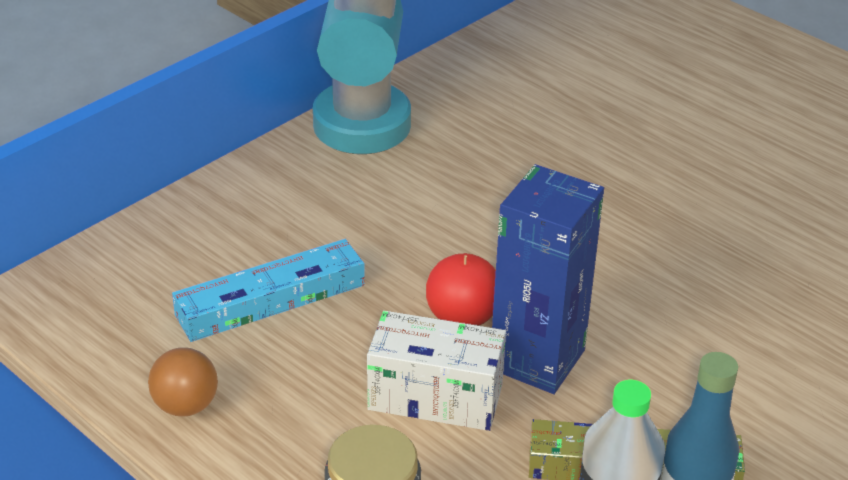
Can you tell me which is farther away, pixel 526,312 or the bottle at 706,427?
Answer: pixel 526,312
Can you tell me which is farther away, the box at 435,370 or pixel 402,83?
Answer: pixel 402,83
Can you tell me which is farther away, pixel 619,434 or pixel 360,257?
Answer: pixel 360,257
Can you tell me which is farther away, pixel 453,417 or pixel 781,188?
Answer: pixel 781,188
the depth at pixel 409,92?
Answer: 188 cm
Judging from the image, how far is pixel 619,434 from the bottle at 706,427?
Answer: 7 cm
